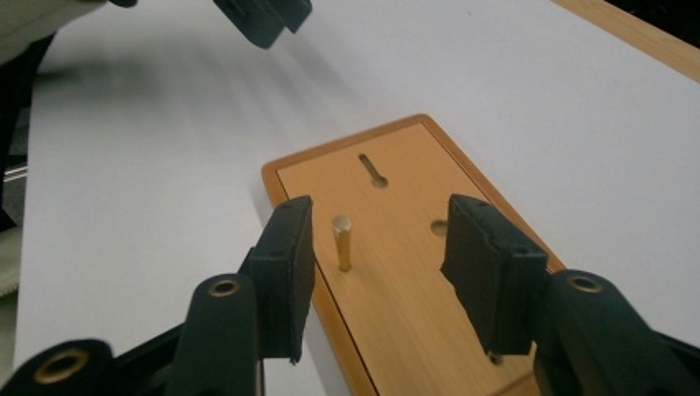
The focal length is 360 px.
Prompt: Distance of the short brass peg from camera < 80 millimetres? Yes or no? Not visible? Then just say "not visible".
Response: no

